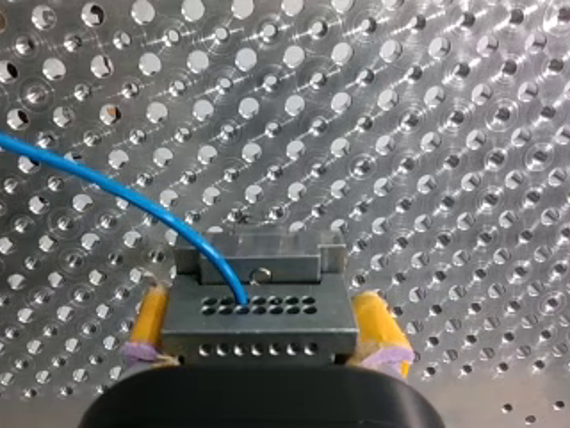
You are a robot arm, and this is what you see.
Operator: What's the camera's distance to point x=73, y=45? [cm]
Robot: 22.0 centimeters
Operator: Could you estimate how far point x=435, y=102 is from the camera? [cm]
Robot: 24.2 centimeters
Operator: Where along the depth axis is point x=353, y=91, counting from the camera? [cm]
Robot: 23.7 centimeters
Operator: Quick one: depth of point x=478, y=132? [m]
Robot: 0.250 meters
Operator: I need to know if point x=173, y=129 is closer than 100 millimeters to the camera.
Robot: no
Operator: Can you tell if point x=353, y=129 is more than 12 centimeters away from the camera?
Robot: yes
